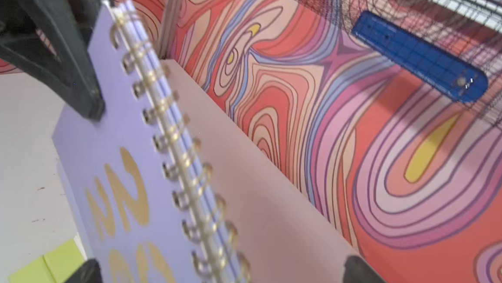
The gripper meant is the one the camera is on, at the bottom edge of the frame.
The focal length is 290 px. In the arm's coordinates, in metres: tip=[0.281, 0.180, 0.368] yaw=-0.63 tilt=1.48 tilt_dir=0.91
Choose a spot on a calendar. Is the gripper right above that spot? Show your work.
Calendar: pixel (135, 207)
Going straight down, the gripper lands at: (227, 273)
Offset right in the picture ≈ -0.035 m
Offset up in the picture ≈ 0.030 m
Picture right, in the arm's axes = (cos(yaw), sin(yaw)) = (cos(-0.63), sin(-0.63)) = (0.808, -0.589)
Picture up, in the arm's axes = (-sin(yaw), cos(yaw)) = (0.589, 0.808)
Move = offset right × picture right + offset up × picture up = -0.035 × (0.808, -0.589) + 0.030 × (0.589, 0.808) = (-0.011, 0.045) m
Target = tip + move = (0.281, 0.180) + (-0.011, 0.045) = (0.270, 0.225) m
Length of the move = √((-0.011)² + 0.045²) = 0.046 m
Lined up (within 0.02 m)? 0.046 ≥ 0.02, so no
